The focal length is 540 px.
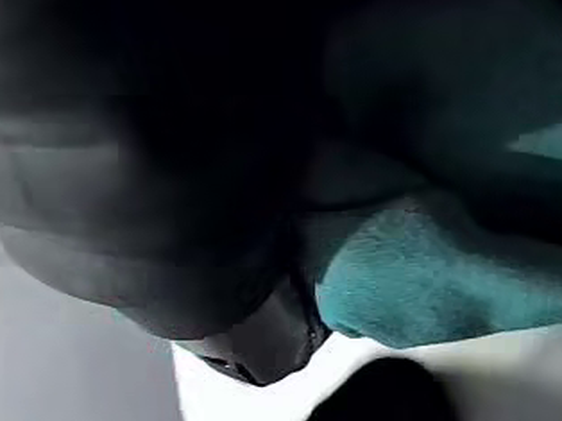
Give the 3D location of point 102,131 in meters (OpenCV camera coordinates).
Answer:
(-0.019, -0.008, 0.065)

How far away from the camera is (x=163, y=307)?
0.08m

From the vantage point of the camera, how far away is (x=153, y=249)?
0.254 ft

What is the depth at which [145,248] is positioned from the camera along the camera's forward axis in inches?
3.03

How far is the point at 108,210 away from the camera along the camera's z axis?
0.07 m

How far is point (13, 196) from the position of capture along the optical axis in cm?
7.3

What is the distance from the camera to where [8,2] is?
0.05 metres

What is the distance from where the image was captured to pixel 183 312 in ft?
0.27

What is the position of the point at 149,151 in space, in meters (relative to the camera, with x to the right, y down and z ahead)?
(-0.015, -0.006, 0.067)

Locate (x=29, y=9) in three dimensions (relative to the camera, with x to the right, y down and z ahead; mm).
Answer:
(-22, -17, 55)

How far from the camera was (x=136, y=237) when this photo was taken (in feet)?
0.25

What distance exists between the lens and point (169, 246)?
0.08 metres
